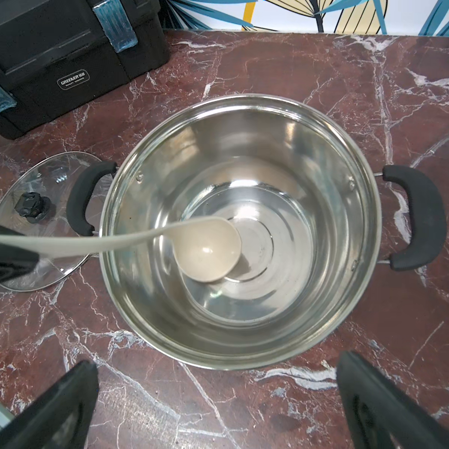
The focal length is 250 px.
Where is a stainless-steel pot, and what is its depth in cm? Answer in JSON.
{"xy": [341, 232], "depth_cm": 23.8}
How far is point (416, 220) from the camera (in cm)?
19.2
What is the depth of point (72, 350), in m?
0.336
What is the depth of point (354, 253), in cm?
20.6
